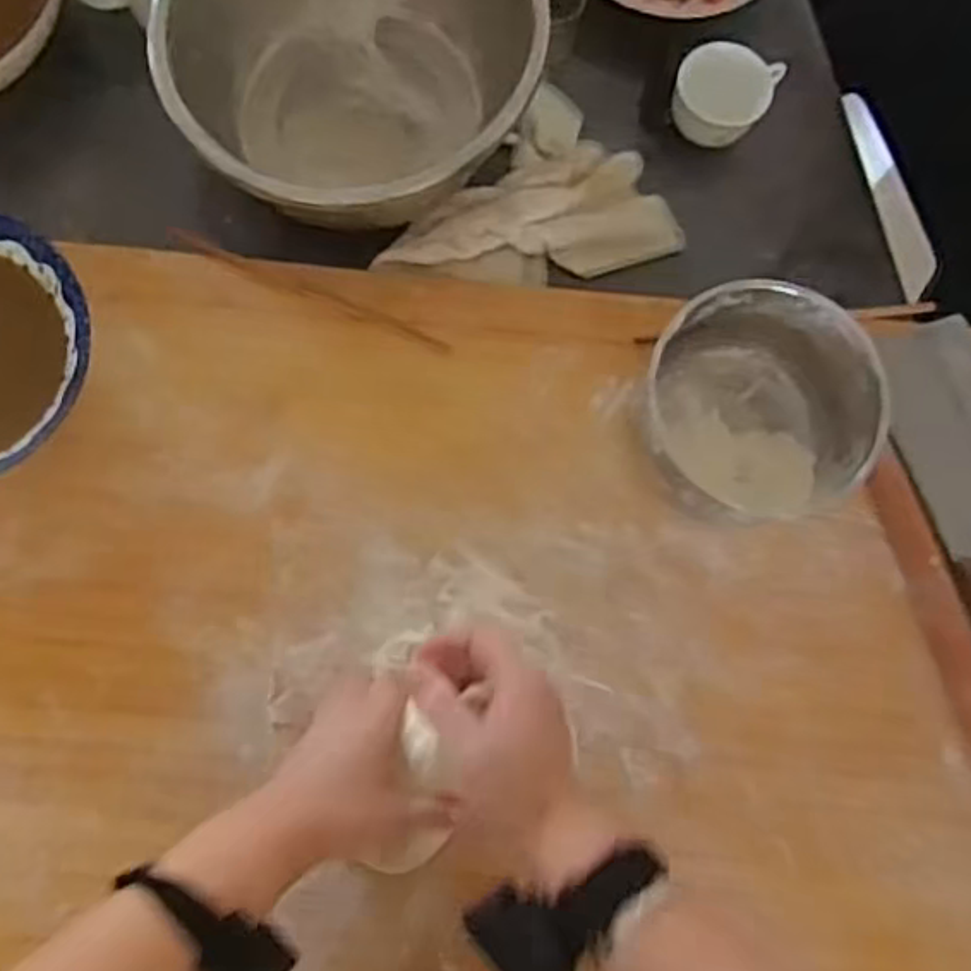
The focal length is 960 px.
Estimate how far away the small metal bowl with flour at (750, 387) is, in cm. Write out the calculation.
Opposite edges: (642, 400), (889, 400)
True span ≈ 16.5 cm
Span in pixels = 889 - 642 = 247 px
Distance = focal length * true span / span in pixels = 960 * 16.5 / 247 = 64.1 cm
